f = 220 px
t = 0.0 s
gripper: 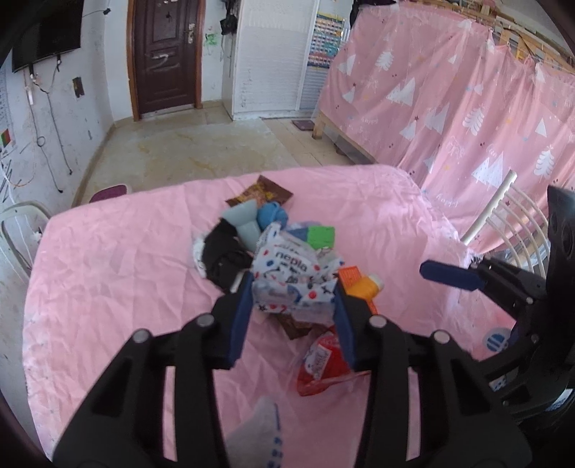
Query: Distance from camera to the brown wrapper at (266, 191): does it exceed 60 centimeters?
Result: No.
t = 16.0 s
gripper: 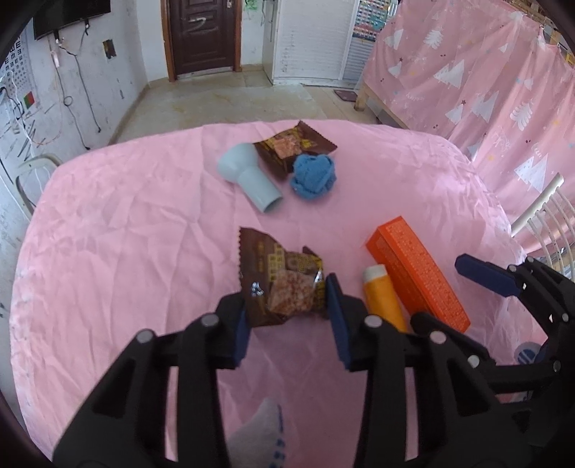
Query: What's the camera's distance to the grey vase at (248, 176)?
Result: ~14.5 centimeters.
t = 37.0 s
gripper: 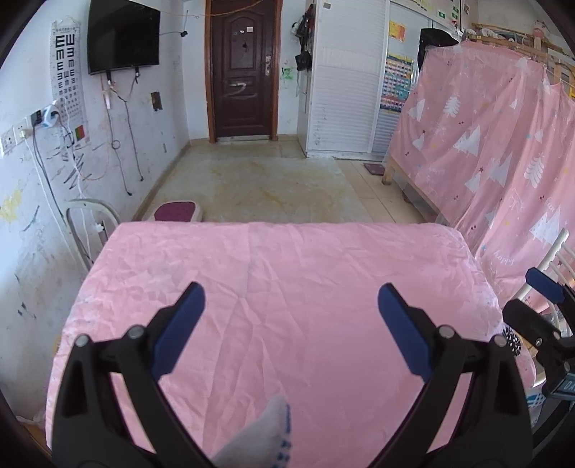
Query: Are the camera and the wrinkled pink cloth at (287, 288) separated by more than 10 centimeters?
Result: Yes.
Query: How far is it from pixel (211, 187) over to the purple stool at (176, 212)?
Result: ~56.5 centimeters.
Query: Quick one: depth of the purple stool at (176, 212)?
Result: ~133.2 centimeters.
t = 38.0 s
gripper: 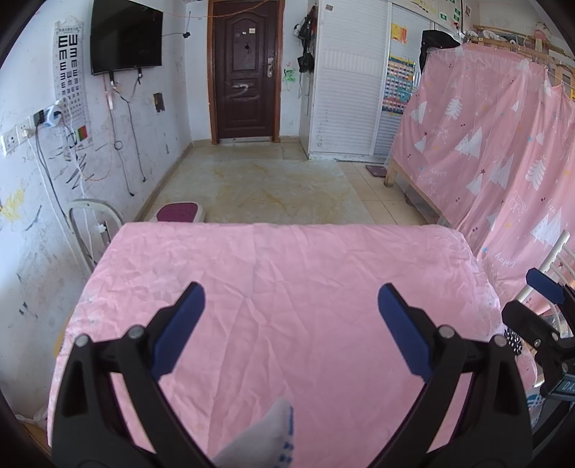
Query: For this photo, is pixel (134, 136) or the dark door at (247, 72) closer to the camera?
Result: Pixel (134, 136).
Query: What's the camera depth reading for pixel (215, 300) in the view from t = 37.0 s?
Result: ~21.5 centimeters.
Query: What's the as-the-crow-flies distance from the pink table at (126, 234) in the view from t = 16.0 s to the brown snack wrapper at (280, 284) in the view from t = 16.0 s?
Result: ~12.1 centimeters.
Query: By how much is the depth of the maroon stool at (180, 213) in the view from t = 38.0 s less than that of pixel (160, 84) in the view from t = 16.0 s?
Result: 57.5 centimeters.
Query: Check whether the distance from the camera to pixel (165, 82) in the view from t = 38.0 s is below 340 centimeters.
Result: Yes.
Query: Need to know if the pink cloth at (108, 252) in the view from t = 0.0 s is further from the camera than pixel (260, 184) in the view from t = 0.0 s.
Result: No.
